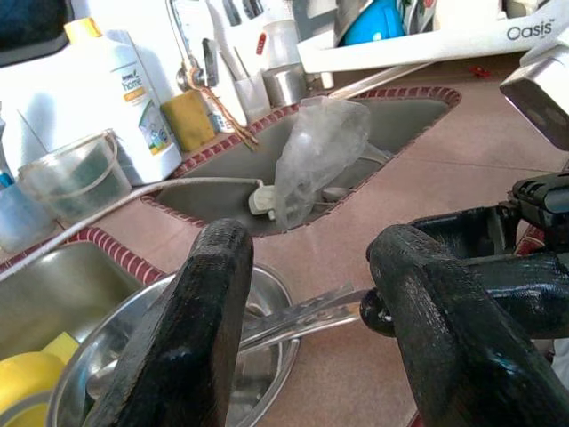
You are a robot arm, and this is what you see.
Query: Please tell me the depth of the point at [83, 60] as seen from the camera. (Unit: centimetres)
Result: Close to 44.7 centimetres.
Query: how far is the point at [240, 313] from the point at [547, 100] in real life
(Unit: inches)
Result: Straight line: 5.2 inches.
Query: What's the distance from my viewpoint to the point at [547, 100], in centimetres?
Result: Looks like 12.9 centimetres.
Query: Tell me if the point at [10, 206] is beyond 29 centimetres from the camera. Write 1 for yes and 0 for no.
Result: 1
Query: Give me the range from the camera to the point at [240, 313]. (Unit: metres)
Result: Its depth is about 0.088 metres.
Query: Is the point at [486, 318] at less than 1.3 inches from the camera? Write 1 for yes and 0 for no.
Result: 0
